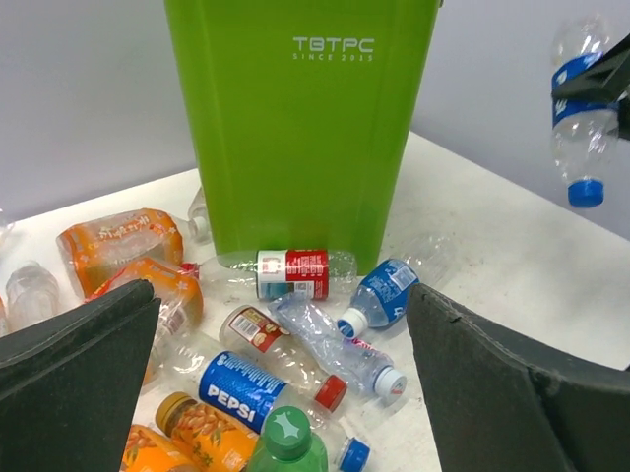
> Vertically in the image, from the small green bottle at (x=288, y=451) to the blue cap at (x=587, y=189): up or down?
Up.
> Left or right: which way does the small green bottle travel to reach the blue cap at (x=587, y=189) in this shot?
Right.
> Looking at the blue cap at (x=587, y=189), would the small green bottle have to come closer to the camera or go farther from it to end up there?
Farther.
